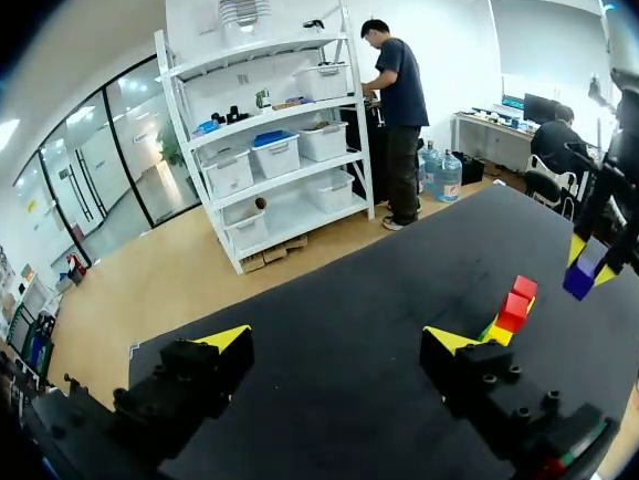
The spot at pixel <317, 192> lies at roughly 6 ft from the camera.
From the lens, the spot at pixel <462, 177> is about 6 ft away.
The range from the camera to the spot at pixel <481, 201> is 2 ft.
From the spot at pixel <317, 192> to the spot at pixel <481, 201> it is 4 ft.
